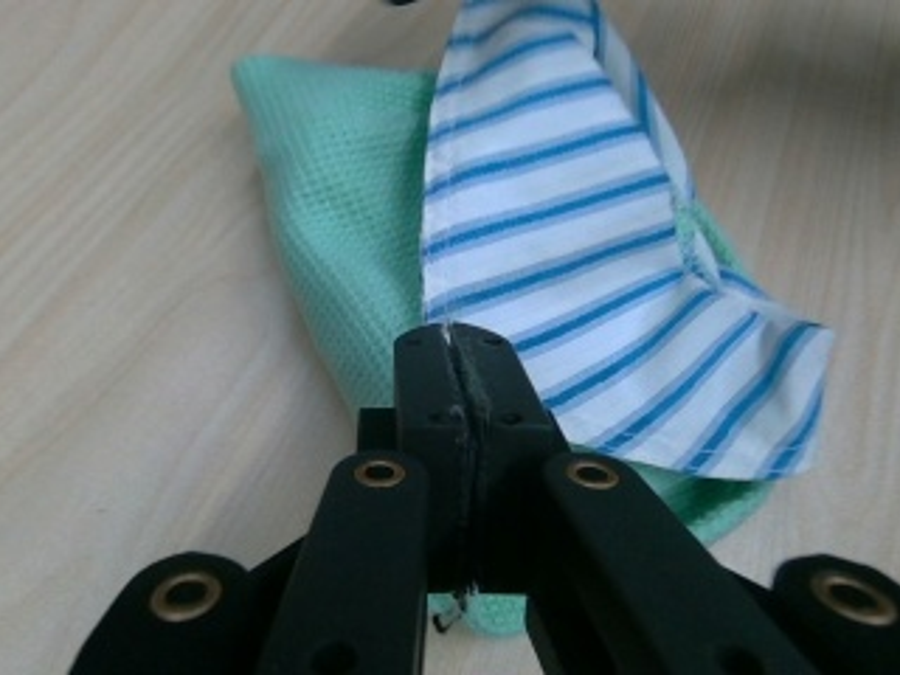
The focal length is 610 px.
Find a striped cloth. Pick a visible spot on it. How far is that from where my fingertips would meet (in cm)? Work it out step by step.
Where the fingertips would meet: pixel (445, 378), depth ≈ 11.4 cm
Striped cloth: pixel (676, 367), depth ≈ 16.5 cm
Forward = object depth - fingertip depth = 16.5 - 11.4 = 5.1 cm
Right of the fingertips ≈ 6.7 cm
Down from the fingertips ≈ 0.0 cm
Total distance = √(forward² + right² + down²) = √(5.1² + 6.7² + 0.0²) = 8.4 cm
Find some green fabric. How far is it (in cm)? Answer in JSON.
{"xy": [338, 119], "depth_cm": 16.8}
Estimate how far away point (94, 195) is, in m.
0.190
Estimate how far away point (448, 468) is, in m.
0.079
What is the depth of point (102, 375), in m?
0.163
